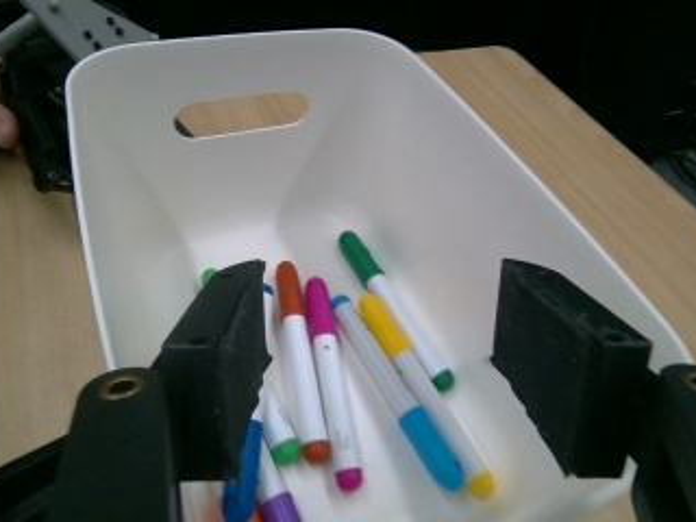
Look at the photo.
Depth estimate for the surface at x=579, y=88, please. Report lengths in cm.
153.7
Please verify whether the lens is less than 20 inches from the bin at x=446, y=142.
Yep
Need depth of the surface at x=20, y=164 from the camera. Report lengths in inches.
14.4
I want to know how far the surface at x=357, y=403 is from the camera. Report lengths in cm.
28.4
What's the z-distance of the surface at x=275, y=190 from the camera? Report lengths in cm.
34.1
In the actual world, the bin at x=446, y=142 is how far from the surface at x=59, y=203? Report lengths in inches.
11.2
